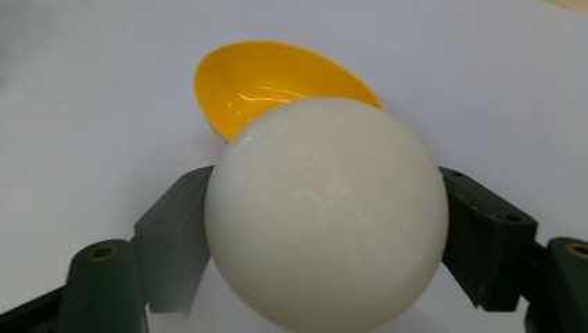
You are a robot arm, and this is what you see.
How much more remote from the camera is the bowl at [268, 83] than the ball at [326, 219], in inches? A rough figure will do. Number only. -> 5
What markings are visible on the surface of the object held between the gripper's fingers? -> Faint, pale streaks
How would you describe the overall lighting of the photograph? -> Soft and fairly dim
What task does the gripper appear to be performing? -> Grasping a white, rounded object
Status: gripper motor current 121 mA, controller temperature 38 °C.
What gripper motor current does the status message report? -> 121 mA
